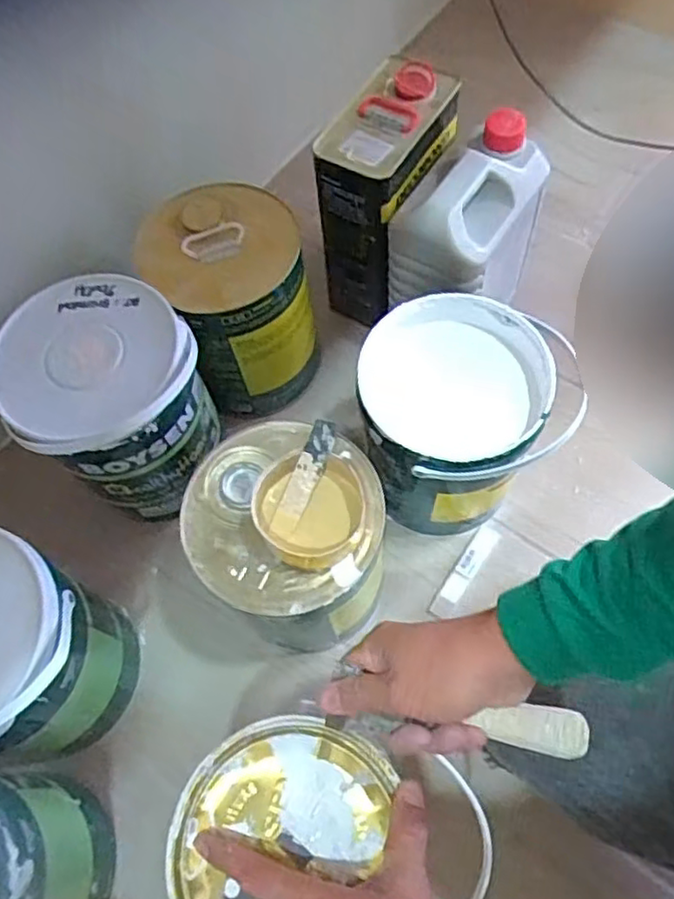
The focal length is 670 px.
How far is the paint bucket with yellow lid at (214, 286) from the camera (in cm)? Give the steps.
Opposite edges: (229, 183), (229, 415)
Physical size across the view ≈ 25.4 cm
Size in the image = 415 - 183 = 232 px
Depth = focal length · physical size / size in the image = 670 · 25.4 / 232 = 73.4 cm
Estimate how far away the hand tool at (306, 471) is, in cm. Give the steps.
Opposite edges: (331, 422), (278, 534)
Physical size across the view ≈ 9.6 cm
Size in the image = √((331 - 278)² + (534 - 422)²) = 124 px
Depth = focal length · physical size / size in the image = 670 · 9.6 / 124 = 51.9 cm
